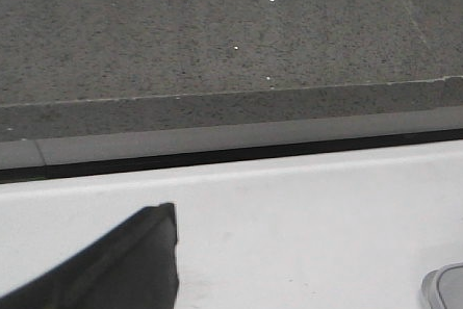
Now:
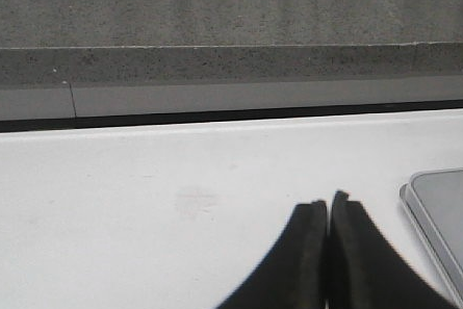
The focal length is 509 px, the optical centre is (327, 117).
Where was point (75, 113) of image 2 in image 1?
[46, 162]
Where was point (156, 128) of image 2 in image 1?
[138, 177]
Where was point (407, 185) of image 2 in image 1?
[431, 282]
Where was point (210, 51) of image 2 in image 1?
[196, 100]
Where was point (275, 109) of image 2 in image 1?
[276, 147]
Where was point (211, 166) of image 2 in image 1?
[202, 237]
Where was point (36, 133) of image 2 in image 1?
out of view
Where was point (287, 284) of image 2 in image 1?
on the gripper
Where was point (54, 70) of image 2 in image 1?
[9, 128]
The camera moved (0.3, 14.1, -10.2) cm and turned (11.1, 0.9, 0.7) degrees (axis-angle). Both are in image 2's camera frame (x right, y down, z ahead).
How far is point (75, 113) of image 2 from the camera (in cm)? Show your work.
Match in image 1: (46, 162)
Lens distortion: small
Corrected for the turn = (46, 162) rotated by (-11.1, -0.9, -0.7) degrees = (26, 269)
Parallax in y = 269 - 113 = 156 px
Pixels from centre = 269 - 117 = 152 px
Depth = (focal length · move down - pixels from centre · move ahead) / parallax = (509 · 14.1 - 152 · (-10.2)) / 156 = (7176.9 - (-1550.4)) / 156 = 8727.3 / 156 = 55.9 cm
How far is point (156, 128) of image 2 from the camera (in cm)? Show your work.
Match in image 1: (138, 177)
Lens distortion: small
Corrected for the turn = (138, 177) rotated by (-11.1, -0.9, -0.7) degrees = (122, 284)
Parallax in y = 284 - 128 = 156 px
Pixels from centre = 284 - 117 = 167 px
Depth = (focal length · move down - pixels from centre · move ahead) / parallax = (509 · 14.1 - 167 · (-10.2)) / 156 = (7176.9 - (-1703.4)) / 156 = 8880.3 / 156 = 56.9 cm
